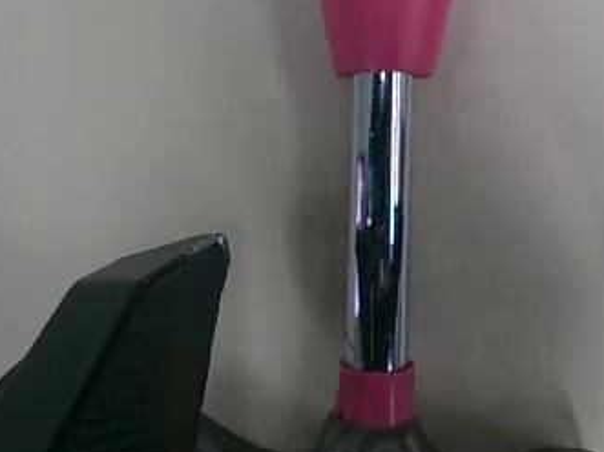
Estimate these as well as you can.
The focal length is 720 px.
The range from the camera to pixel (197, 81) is 11.5 centimetres.
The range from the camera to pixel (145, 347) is 7.5 centimetres.
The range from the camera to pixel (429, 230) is 10.6 centimetres.
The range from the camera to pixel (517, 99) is 10.2 centimetres.
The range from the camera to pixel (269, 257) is 11.5 centimetres.
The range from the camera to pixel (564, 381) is 10.4 centimetres.
